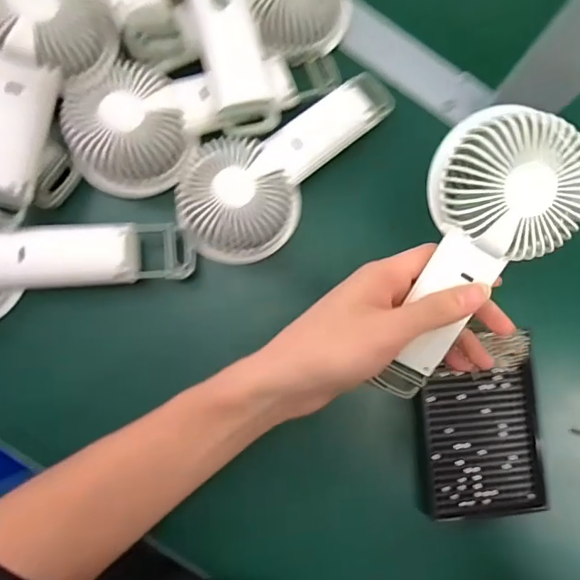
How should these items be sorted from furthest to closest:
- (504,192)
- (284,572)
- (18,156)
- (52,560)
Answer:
(284,572), (18,156), (52,560), (504,192)

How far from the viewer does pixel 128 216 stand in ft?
1.28

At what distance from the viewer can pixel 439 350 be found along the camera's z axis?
10.76 inches

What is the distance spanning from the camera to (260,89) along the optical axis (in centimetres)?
32.9

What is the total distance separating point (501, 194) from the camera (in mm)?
234

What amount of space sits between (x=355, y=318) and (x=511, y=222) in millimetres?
101

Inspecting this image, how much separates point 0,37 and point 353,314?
28.2 centimetres

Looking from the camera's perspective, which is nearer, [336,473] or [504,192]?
[504,192]

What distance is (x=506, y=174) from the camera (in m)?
0.23

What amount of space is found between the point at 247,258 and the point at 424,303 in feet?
0.52

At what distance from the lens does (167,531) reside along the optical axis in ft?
1.11

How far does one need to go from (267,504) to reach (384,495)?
4.22 inches

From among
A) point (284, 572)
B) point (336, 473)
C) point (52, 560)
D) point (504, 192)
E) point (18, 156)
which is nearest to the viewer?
point (504, 192)

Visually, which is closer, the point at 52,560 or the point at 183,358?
the point at 52,560

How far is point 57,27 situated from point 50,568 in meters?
0.32

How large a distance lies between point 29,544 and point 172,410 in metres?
0.10

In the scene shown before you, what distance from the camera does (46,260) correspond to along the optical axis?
33.3cm

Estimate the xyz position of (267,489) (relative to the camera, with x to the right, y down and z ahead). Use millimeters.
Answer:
(-16, 164, 377)

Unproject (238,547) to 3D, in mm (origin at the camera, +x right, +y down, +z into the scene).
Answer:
(-36, 193, 347)

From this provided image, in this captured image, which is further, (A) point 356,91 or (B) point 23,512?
(A) point 356,91

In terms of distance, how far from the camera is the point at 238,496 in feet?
1.19

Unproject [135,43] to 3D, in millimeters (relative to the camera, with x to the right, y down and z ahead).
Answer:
(-104, -170, 332)

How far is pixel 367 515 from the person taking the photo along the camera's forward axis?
0.39 metres
